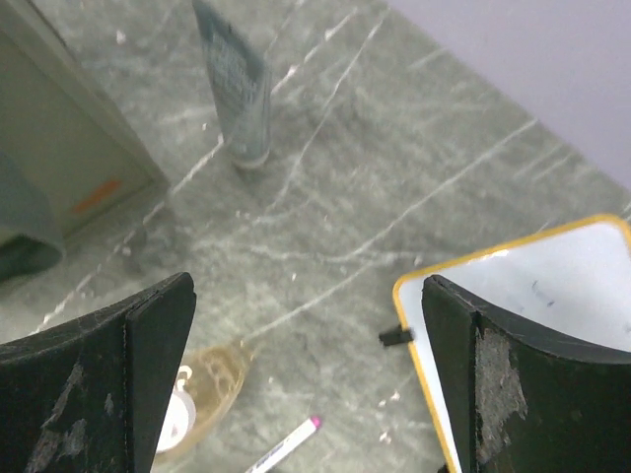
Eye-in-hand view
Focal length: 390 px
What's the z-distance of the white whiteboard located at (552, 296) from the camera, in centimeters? The camera is 33.9 centimeters from the white whiteboard located at (552, 296).
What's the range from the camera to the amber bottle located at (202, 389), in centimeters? The depth is 24.5 centimeters.
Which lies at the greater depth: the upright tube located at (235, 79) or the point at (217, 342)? the point at (217, 342)
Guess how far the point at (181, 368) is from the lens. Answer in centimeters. It's about 24.9 centimeters away.
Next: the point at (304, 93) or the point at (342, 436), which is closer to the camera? Going with the point at (342, 436).
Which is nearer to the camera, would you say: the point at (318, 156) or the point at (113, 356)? It looks like the point at (113, 356) is nearer.
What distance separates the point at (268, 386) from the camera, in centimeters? About 39.3 centimeters from the camera.
